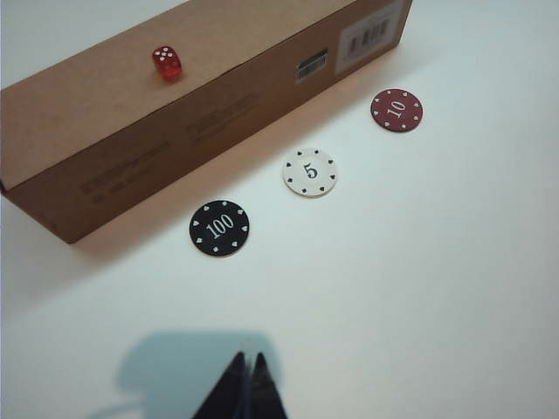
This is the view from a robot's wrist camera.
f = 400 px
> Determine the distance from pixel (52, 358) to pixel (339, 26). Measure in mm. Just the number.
265
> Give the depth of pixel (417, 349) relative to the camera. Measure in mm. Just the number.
229
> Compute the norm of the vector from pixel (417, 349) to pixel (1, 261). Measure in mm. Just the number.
256
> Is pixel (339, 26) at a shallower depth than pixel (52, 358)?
Nope
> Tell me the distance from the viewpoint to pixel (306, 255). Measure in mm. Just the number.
251
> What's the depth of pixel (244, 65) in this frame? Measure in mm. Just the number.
231
